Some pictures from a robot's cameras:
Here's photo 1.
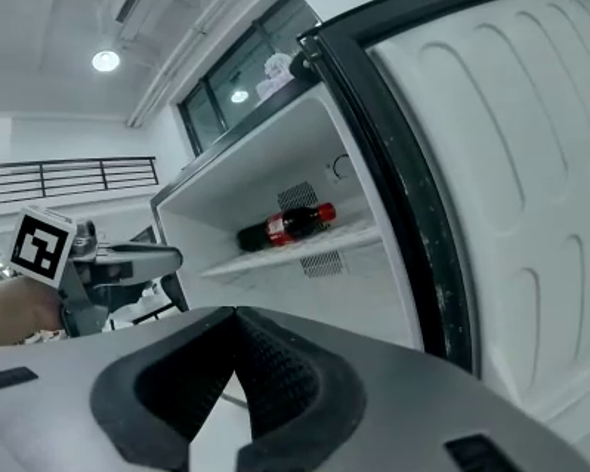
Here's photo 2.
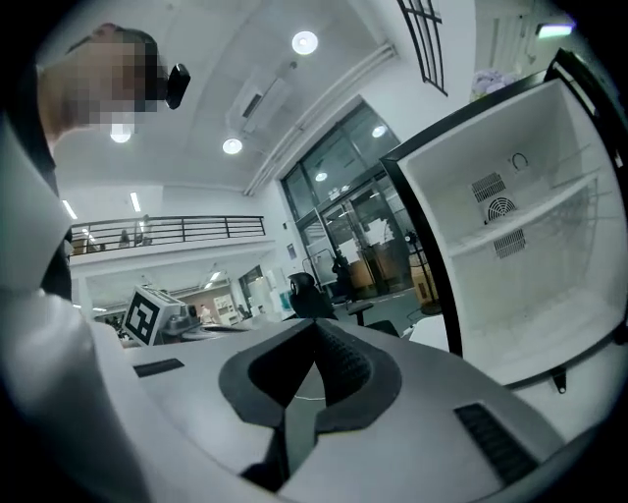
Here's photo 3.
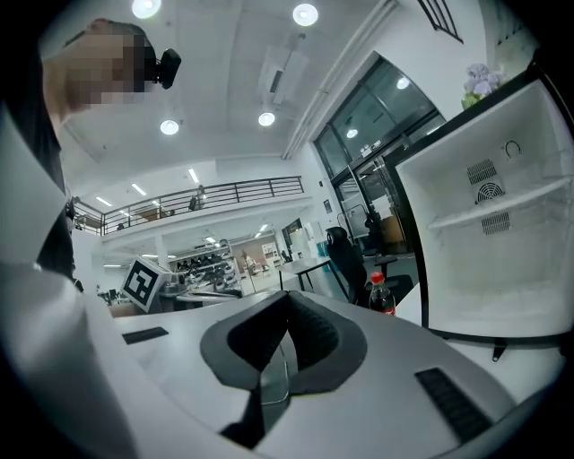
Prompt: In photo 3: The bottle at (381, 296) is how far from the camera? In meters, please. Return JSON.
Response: {"estimate_m": 0.26}

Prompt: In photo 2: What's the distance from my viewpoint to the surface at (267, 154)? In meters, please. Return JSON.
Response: {"estimate_m": 4.15}

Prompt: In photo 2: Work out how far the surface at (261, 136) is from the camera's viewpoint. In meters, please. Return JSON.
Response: {"estimate_m": 3.66}

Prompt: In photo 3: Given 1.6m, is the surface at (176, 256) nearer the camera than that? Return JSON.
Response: {"estimate": false}

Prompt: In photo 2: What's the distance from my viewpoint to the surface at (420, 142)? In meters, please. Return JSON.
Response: {"estimate_m": 0.17}

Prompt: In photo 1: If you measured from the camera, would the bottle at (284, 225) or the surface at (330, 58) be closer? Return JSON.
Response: {"estimate": "surface at (330, 58)"}

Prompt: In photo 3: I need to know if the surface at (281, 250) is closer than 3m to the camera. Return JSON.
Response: {"estimate": false}

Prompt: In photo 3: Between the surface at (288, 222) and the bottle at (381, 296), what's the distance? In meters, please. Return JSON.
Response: {"estimate_m": 5.83}

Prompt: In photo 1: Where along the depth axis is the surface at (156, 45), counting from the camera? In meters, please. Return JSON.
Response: {"estimate_m": 2.84}

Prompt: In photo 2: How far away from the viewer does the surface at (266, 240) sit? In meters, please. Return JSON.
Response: {"estimate_m": 4.79}

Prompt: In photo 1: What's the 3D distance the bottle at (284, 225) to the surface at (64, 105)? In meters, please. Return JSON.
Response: {"estimate_m": 5.90}

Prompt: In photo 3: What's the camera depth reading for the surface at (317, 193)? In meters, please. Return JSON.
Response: {"estimate_m": 4.82}

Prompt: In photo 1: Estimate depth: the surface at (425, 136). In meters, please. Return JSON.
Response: {"estimate_m": 0.14}

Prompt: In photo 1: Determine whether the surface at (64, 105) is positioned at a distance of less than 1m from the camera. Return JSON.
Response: {"estimate": false}

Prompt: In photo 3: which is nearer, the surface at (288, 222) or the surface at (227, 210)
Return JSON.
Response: {"estimate": "surface at (227, 210)"}

